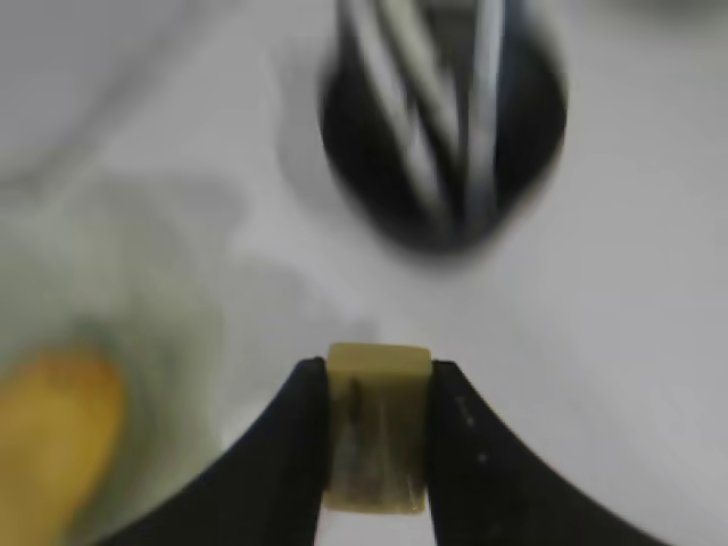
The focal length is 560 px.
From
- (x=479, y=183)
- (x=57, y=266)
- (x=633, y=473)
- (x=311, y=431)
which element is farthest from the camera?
(x=57, y=266)

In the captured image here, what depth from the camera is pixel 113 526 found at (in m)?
0.28

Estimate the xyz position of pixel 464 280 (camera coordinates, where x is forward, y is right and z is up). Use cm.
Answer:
(28.9, 5.2, -1.4)

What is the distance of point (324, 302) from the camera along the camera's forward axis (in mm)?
295

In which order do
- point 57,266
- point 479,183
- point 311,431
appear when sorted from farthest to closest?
point 57,266, point 479,183, point 311,431

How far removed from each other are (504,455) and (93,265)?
0.29m

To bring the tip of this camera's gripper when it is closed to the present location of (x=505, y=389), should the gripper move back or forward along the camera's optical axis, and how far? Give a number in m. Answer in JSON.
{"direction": "forward", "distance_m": 0.157}

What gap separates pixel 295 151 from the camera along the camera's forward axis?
1.020ft

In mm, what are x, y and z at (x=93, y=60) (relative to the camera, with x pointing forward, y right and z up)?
(332, -159, 113)

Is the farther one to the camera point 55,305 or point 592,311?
point 55,305

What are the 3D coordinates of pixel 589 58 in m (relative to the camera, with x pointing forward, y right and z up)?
(0.299, 0.120, 0.103)

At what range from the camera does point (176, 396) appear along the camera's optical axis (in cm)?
28.6

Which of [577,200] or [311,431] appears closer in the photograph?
[311,431]

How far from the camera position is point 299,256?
0.988 feet

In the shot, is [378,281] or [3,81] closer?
[378,281]

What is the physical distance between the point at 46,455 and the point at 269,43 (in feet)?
0.78

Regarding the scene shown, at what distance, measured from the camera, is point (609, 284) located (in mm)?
280

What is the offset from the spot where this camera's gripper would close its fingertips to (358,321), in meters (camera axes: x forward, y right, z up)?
(0.171, -0.005, -0.004)

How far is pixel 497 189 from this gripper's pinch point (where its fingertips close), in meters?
0.12

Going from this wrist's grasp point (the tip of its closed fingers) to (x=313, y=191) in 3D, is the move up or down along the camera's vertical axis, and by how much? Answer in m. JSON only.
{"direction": "up", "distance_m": 0.065}

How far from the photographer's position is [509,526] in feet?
0.21

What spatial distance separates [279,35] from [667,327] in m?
0.26

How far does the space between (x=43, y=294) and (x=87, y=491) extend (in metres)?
0.11

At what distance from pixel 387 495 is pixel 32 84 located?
1.088 ft

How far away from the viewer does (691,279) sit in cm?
27.7

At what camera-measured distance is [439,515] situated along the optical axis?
0.338 feet

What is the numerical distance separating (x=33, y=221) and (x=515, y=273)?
0.27 metres
